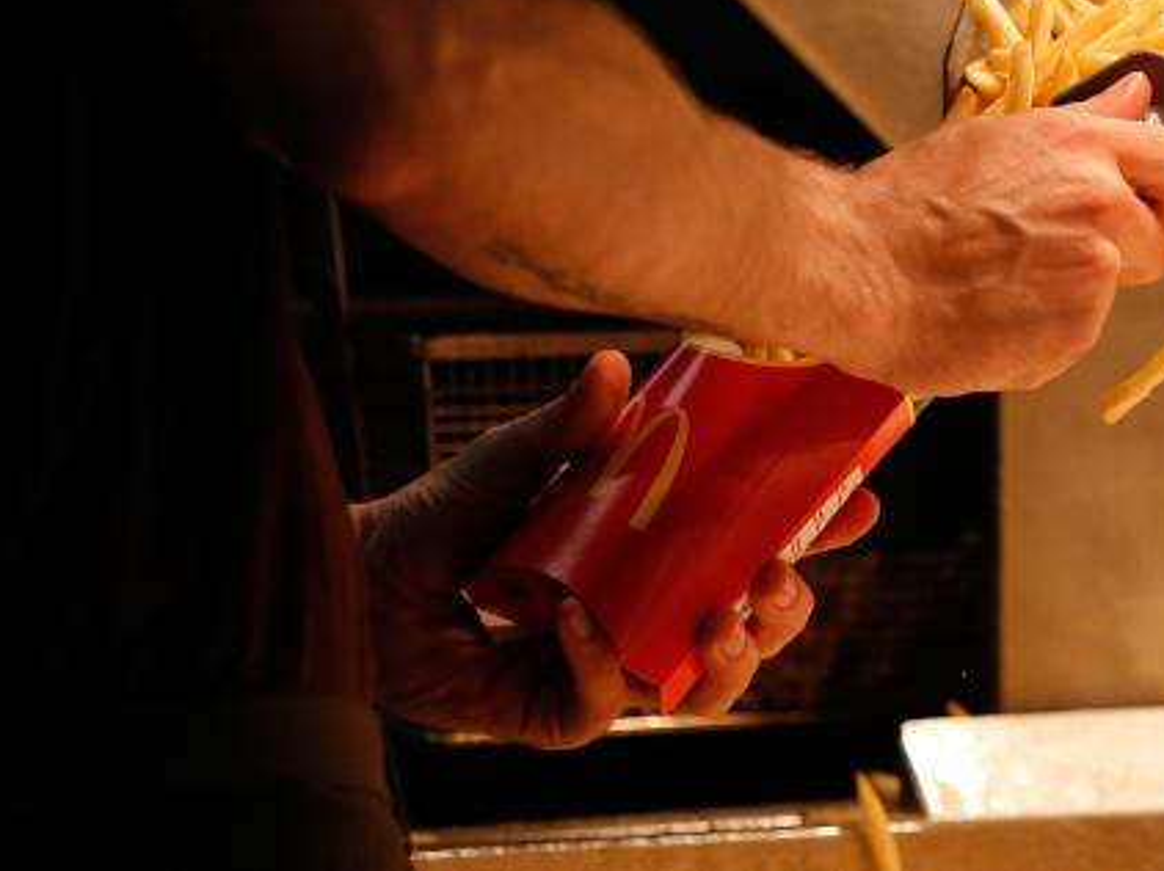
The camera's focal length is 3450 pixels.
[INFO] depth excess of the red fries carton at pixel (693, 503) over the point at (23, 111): 28 cm
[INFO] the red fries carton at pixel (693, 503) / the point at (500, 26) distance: 31 cm
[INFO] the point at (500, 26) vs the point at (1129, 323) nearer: the point at (500, 26)
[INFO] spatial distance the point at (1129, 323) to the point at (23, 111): 80 cm
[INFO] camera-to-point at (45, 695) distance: 102 cm
